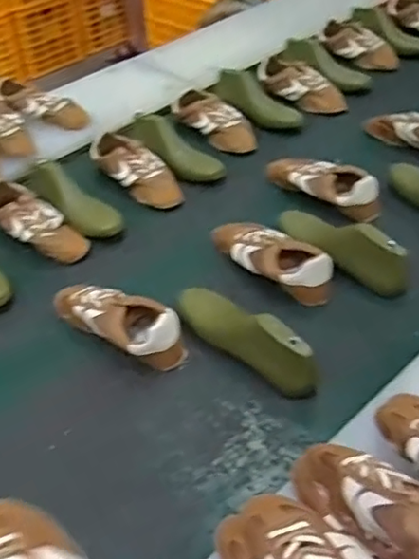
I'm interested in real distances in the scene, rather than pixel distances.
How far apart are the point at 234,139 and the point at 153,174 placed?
24.4 centimetres

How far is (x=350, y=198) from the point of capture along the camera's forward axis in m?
1.115

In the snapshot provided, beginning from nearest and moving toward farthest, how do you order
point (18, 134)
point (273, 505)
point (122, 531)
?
1. point (273, 505)
2. point (122, 531)
3. point (18, 134)

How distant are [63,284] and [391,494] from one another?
656 mm

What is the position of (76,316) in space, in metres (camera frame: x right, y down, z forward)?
(-0.204, 0.057, 0.903)

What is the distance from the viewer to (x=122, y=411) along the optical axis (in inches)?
32.09

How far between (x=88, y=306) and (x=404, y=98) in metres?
1.095

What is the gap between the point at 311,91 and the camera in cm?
143.3

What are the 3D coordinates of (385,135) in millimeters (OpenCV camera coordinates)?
(360, -295, 1305)

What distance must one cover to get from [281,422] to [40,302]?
0.446m

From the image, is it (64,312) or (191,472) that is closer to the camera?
(191,472)

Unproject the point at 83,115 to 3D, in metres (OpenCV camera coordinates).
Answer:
(-0.279, -0.356, 1.334)

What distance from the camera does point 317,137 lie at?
4.475ft

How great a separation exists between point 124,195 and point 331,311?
482 mm

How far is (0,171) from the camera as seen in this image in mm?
1204

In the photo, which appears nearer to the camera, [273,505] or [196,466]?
[273,505]

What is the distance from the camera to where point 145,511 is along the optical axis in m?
0.709

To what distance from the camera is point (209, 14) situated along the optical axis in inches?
80.36

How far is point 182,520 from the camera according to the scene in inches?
27.38

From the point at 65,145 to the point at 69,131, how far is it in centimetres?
4.6

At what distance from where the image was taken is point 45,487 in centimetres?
72.9

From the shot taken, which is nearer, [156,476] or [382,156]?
[156,476]

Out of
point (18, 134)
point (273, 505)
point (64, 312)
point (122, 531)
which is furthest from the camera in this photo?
point (18, 134)
